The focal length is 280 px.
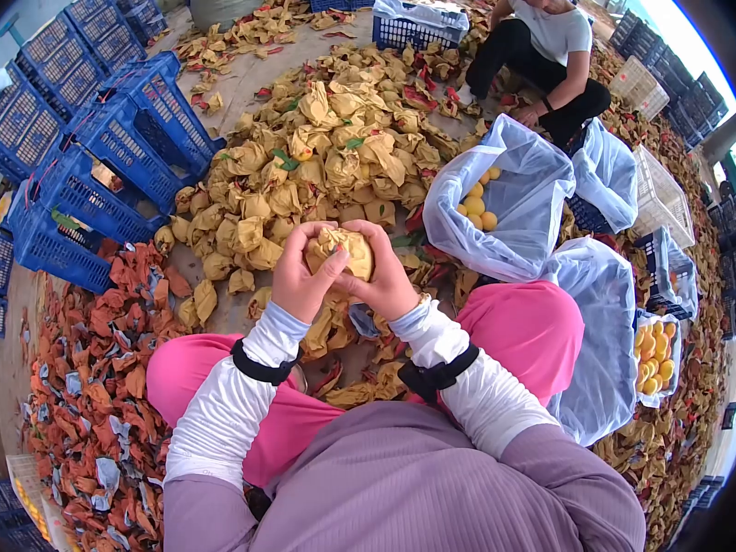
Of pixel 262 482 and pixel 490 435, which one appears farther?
pixel 262 482

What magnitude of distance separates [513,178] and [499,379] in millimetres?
795

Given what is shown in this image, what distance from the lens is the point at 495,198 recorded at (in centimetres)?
85.9

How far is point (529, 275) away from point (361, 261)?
0.461 meters

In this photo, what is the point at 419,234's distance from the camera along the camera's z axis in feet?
2.804

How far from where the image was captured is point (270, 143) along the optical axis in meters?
0.700

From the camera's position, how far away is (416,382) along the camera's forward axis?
0.382 m

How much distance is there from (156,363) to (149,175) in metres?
0.714

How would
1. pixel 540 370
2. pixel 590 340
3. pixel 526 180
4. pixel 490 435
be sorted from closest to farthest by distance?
pixel 490 435, pixel 540 370, pixel 590 340, pixel 526 180

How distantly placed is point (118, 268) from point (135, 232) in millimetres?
142

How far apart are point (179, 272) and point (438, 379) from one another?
869 mm

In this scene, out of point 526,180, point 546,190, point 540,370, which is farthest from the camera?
point 526,180

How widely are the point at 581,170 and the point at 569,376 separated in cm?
72.2

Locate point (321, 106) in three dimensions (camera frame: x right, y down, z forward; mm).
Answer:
(-111, -444, 636)

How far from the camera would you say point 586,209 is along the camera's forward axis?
2.795 ft

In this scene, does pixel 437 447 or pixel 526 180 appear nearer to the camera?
pixel 437 447

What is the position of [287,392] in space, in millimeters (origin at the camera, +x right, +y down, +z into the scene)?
(-137, 202, 445)

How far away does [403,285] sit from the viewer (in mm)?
344

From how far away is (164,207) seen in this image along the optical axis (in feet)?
2.625

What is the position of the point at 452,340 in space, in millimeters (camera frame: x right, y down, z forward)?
(107, 80, 339)

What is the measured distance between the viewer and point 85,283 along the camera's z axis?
587mm

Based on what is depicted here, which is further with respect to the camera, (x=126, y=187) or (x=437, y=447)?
(x=126, y=187)

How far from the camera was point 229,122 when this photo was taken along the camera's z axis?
3.226 ft
